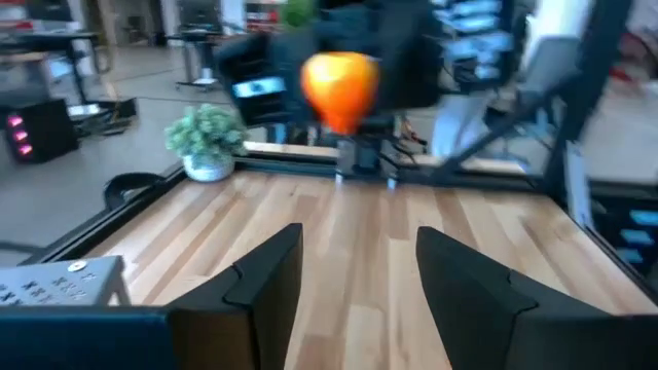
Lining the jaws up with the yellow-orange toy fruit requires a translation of 7mm to the left and 53mm up.
